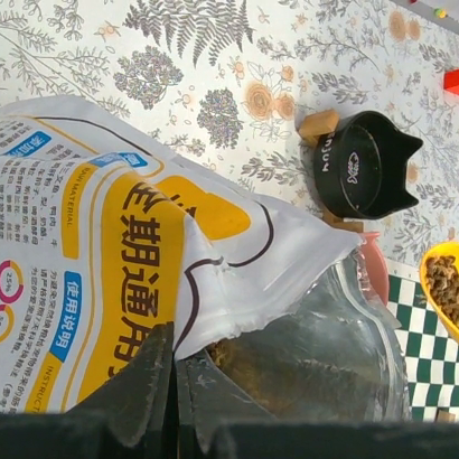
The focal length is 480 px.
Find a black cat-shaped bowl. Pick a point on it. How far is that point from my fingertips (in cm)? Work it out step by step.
Where the fingertips would meet: pixel (173, 334), depth ≈ 14.9 cm
Black cat-shaped bowl: pixel (366, 166), depth ≈ 59.7 cm
Ahead = object depth - fingertip depth = 59.7 - 14.9 = 44.8 cm
Right of the fingertips ≈ 23.4 cm
Down from the fingertips ≈ -15.3 cm
Straight-line distance = √(ahead² + right² + down²) = √(44.8² + 23.4² + (-15.3)²) = 52.8 cm
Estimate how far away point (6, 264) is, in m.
0.200
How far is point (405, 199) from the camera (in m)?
0.582
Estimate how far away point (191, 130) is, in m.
0.485
